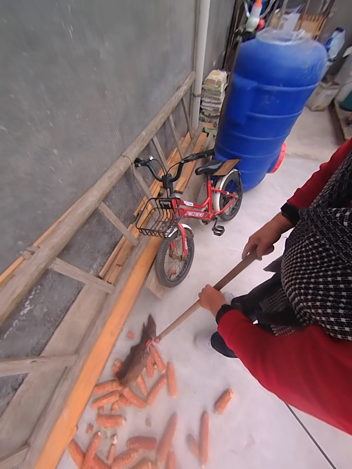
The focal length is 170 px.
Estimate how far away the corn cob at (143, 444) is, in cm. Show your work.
Endpoints: (127, 441), (157, 444)
Physical size ~ 14.0 cm
Size in the image = sqrt((157 - 127)**2 + (444 - 441)**2) = 30 px
Distance from the camera = focal length * physical size / size in the image = 170 * 14.0 / 30 = 79.3 cm
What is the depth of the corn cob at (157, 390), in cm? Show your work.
Endpoints: (165, 375), (146, 404)
Physical size ~ 18.2 cm
Size in the image = sqrt((165 - 146)**2 + (404 - 375)**2) = 35 px
Distance from the camera = focal length * physical size / size in the image = 170 * 18.2 / 35 = 88.4 cm
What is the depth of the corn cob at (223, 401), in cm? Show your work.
Endpoints: (231, 389), (215, 412)
Physical size ~ 14.3 cm
Size in the image = sqrt((231 - 215)**2 + (412 - 389)**2) = 28 px
Distance from the camera = focal length * physical size / size in the image = 170 * 14.3 / 28 = 86.8 cm
